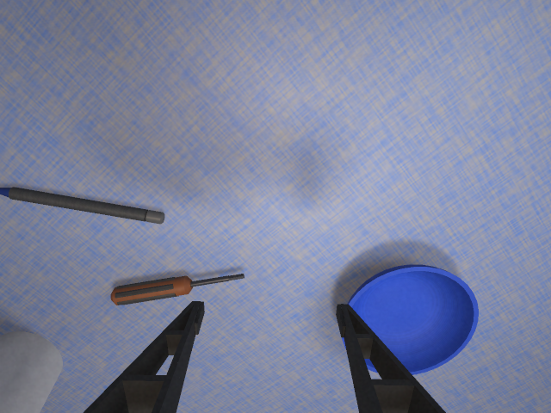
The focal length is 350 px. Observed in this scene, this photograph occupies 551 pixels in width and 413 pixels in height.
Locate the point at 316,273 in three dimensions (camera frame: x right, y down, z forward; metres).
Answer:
(0.027, 0.045, 0.235)

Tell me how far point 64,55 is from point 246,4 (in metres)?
0.099

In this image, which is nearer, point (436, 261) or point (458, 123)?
point (458, 123)

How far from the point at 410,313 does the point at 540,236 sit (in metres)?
0.097

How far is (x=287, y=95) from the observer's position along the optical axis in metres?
0.192

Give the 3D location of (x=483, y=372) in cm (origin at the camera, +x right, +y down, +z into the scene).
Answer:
(16.1, 12.8, 27.0)

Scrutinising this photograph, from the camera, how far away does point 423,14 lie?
0.177m

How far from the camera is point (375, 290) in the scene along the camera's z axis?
236 mm

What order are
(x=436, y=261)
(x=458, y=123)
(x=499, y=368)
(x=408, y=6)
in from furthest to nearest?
(x=499, y=368)
(x=436, y=261)
(x=458, y=123)
(x=408, y=6)

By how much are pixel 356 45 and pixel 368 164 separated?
0.066 meters

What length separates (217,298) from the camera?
0.793ft

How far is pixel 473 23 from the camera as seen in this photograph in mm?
179

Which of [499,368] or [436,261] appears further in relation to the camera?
[499,368]

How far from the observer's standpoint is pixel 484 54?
0.185m

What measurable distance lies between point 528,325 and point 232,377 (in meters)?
0.222

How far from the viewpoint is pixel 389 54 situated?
184 mm

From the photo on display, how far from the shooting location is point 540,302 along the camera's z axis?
0.246 meters

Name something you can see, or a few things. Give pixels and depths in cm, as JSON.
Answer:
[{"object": "bowl", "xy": [417, 314], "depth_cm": 24.4}, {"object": "pen", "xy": [83, 205], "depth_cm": 20.7}, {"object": "screwdriver", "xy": [162, 288], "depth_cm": 22.4}]
